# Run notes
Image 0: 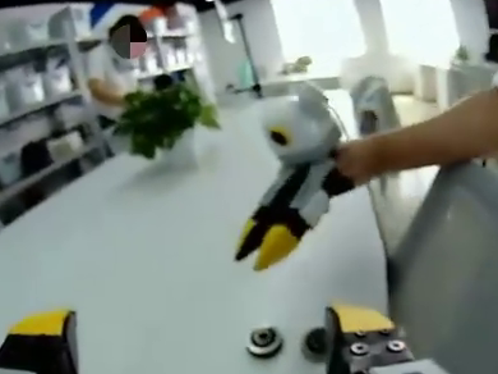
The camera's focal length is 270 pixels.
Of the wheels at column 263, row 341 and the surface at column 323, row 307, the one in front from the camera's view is the wheels at column 263, row 341.
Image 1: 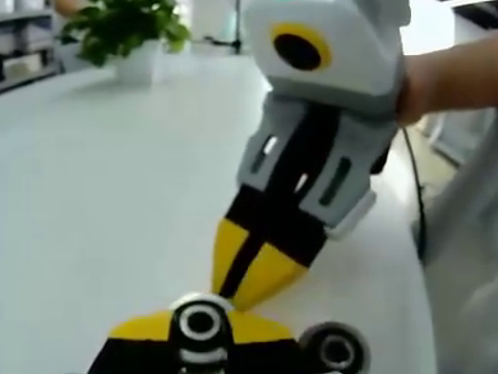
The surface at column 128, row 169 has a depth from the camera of 1 foot.
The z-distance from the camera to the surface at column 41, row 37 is 6 feet.
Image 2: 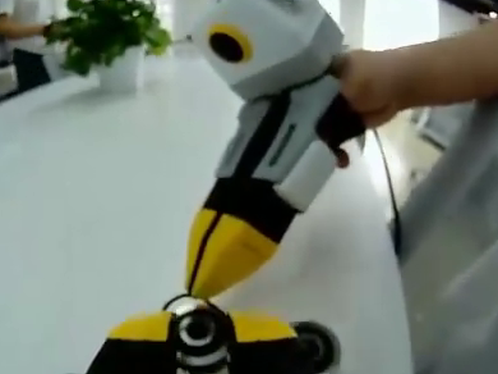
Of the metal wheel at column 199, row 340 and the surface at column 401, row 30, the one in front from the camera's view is the metal wheel at column 199, row 340.
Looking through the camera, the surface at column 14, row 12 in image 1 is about 4 feet away.
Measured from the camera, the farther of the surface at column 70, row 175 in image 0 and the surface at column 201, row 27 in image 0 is the surface at column 201, row 27 in image 0.
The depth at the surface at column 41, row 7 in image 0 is 6 feet.
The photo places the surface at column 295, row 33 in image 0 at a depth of 15 feet.
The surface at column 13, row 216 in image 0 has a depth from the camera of 6 feet.
